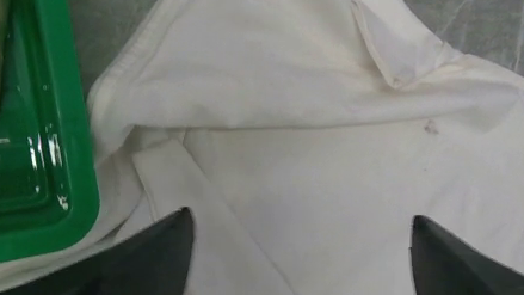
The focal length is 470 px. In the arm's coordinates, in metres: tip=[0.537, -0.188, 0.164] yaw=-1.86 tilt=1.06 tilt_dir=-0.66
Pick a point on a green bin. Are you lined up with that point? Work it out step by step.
Green bin: at (23, 201)
Going straight down, the gripper lands at: (176, 212)
Error right in the image ≈ -0.075 m
Error up in the image ≈ 0.005 m
Image right, in the arm's axes = (cos(yaw), sin(yaw)) = (cos(-1.86), sin(-1.86)) = (-0.285, -0.958)
Image up, in the arm's axes = (-sin(yaw), cos(yaw)) = (0.958, -0.285)
Move = error right * image right + error up * image up = -0.075 * (-0.285, -0.958) + 0.005 * (0.958, -0.285) = (0.026, 0.070) m
Goal = tip + move = (0.537, -0.188) + (0.026, 0.070) = (0.563, -0.118) m
Length of the move = sqrt(0.026^2 + 0.070^2) = 0.075 m
Lined up (within 0.02 m)? 0.075 >= 0.02, so no
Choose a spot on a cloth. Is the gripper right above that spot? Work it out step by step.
Cloth: at (279, 100)
Going straight down, the gripper lands at: (176, 212)
Error right in the image ≈ 0.050 m
Error up in the image ≈ 0.066 m
Image right, in the arm's axes = (cos(yaw), sin(yaw)) = (cos(-1.86), sin(-1.86)) = (-0.285, -0.958)
Image up, in the arm's axes = (-sin(yaw), cos(yaw)) = (0.958, -0.285)
Move = error right * image right + error up * image up = 0.050 * (-0.285, -0.958) + 0.066 * (0.958, -0.285) = (0.049, -0.067) m
Goal = tip + move = (0.537, -0.188) + (0.049, -0.067) = (0.586, -0.255) m
Length of the move = sqrt(0.049^2 + (-0.067)^2) = 0.083 m
Lined up (within 0.02 m)? 0.083 >= 0.02, so no
